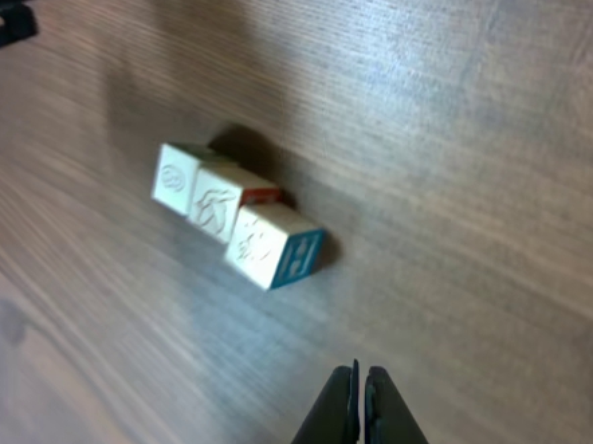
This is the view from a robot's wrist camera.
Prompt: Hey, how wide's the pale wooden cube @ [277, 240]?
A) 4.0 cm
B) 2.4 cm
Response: A

